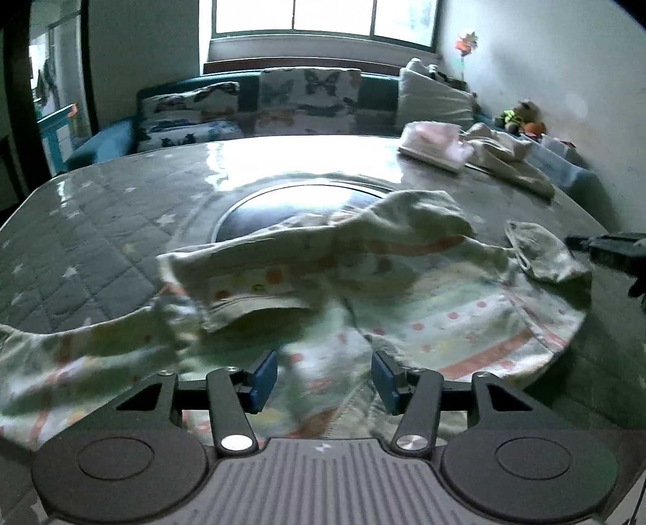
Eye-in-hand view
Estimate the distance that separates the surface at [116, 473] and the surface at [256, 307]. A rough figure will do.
0.16m.

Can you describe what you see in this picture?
A crumpled, pale patterned garment lies on a table in front of a black two-fingered gripper, with a sofa and patterned cushions under a window behind it.

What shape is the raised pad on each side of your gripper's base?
Round, like a disc

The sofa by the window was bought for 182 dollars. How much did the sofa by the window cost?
The sofa by the window cost 182 dollars.

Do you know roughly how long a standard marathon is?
About 42 kilometres

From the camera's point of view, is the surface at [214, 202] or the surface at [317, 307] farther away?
The surface at [214, 202].

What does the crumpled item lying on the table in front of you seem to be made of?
Soft fabric

